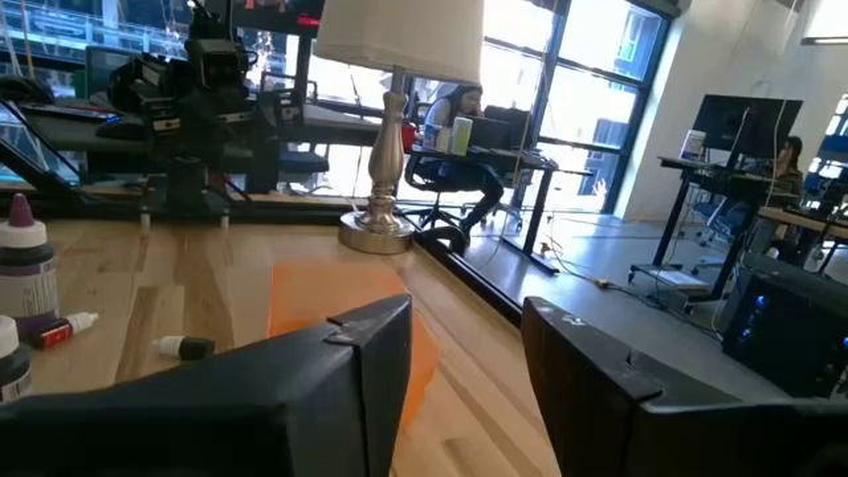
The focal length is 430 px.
Operator: Give the coordinates of the bottle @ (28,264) relative to where the fingertips meet when the gripper is closed, in inches, camera axes x right, y up, z backward.
Robot: -12.9, 0.0, -8.9
